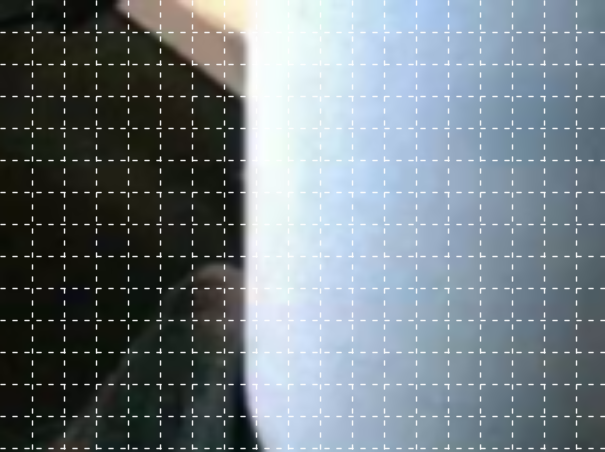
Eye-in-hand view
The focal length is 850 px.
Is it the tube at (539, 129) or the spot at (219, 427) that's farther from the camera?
The spot at (219, 427)

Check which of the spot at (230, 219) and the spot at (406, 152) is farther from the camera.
The spot at (230, 219)

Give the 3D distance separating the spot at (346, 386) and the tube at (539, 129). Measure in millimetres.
26 millimeters

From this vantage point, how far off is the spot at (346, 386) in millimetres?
65 millimeters

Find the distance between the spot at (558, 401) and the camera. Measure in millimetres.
61 millimeters

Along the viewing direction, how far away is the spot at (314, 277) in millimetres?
62 millimeters

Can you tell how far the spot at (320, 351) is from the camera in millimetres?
65 millimeters

